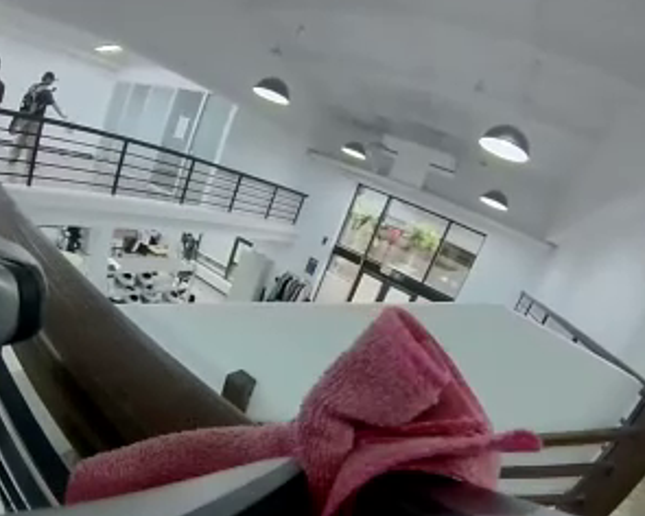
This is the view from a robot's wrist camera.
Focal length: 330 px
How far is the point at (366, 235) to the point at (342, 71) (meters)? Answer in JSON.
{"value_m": 3.535}
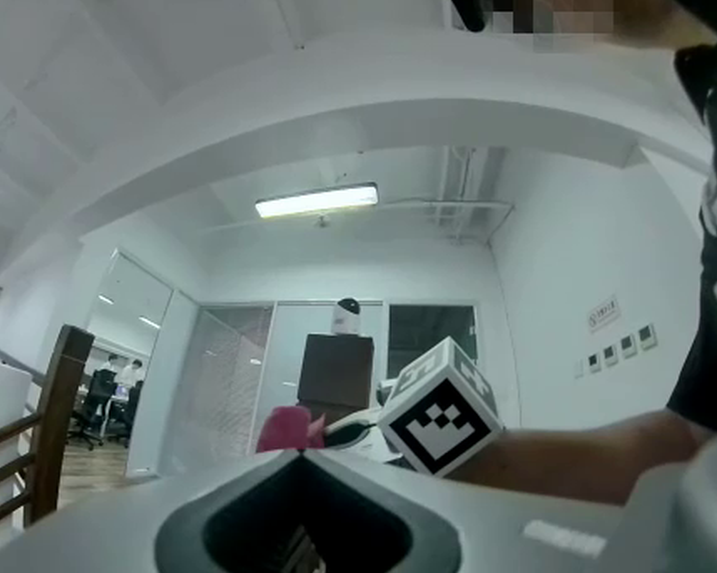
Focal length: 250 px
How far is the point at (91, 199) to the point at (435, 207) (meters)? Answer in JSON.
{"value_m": 3.036}
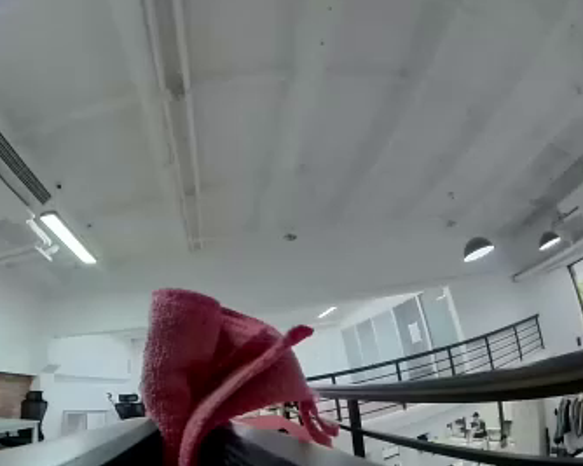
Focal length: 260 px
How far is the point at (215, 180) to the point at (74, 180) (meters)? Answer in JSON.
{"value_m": 1.610}
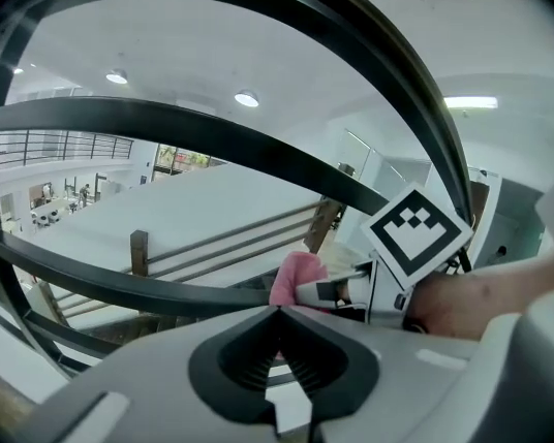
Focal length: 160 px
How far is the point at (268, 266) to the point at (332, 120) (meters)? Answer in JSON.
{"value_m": 2.376}
